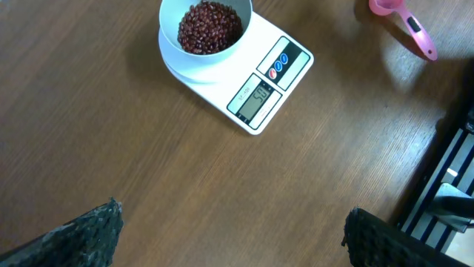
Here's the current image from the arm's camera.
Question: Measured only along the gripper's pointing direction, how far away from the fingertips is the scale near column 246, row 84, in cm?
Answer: About 28.0 cm

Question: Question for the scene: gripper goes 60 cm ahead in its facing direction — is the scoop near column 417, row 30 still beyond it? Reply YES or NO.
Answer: NO

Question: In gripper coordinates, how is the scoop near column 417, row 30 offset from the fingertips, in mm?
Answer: Right: 268 mm; up: 54 mm; forward: 316 mm

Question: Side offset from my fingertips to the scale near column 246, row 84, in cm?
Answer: Right: 1.3 cm

